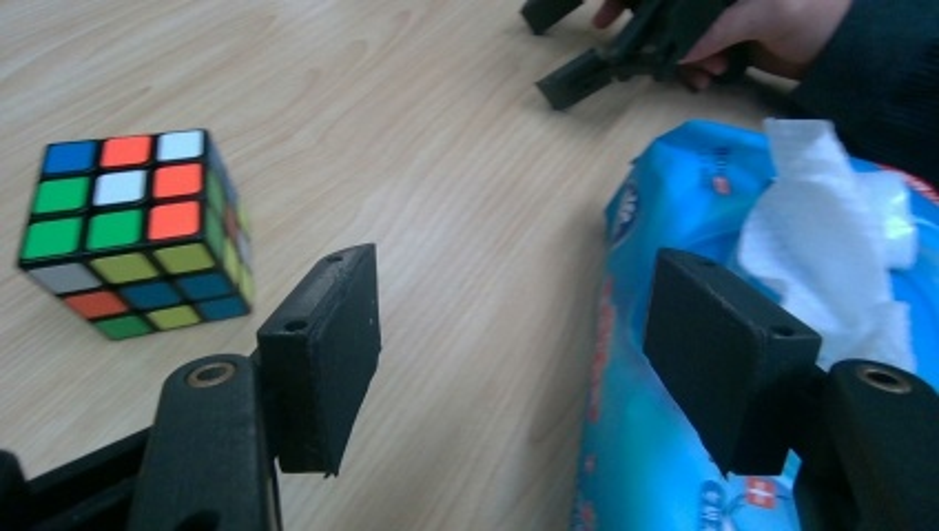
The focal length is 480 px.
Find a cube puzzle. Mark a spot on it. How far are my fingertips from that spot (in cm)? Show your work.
Where the fingertips would meet: at (510, 298), depth: about 11.4 cm
Cube puzzle: at (136, 248), depth: about 15.7 cm
Forward = object depth - fingertip depth = 15.7 - 11.4 = 4.3 cm
Right of the fingertips: about -11.9 cm
Down from the fingertips: about -1.3 cm
Straight-line distance = sqrt(forward^2 + right^2 + down^2) = sqrt(4.3^2 + (-11.9)^2 + (-1.3)^2) = 12.7 cm
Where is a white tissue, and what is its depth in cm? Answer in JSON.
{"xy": [829, 228], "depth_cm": 14.3}
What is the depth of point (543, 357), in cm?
21.1
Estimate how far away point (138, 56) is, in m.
0.29
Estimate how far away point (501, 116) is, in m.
0.29
